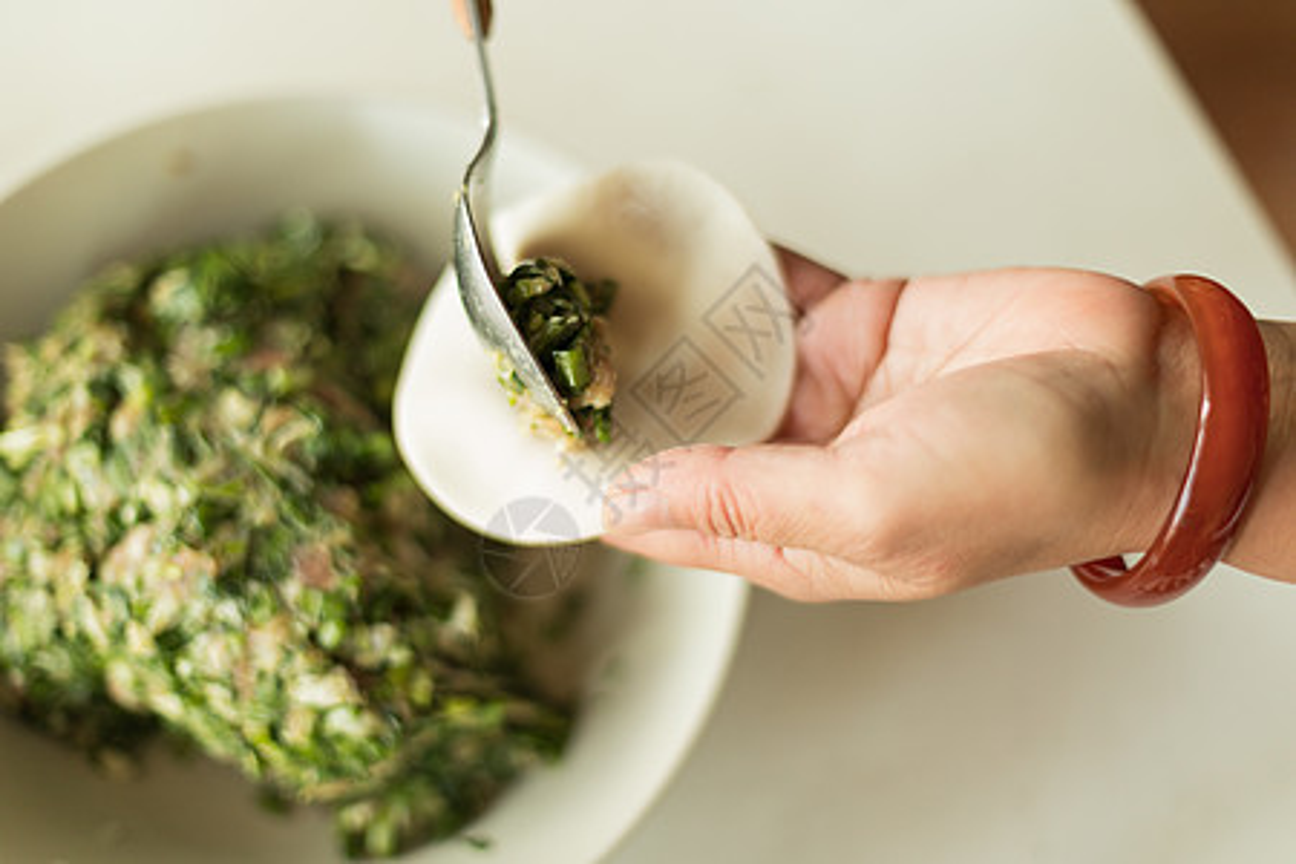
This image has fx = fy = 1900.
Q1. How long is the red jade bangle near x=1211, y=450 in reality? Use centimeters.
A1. 6.4 centimeters

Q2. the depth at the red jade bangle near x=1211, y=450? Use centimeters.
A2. 39.2 centimeters

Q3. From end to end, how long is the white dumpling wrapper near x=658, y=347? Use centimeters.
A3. 9.9 centimeters

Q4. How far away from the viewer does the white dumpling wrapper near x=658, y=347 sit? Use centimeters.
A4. 44.9 centimeters

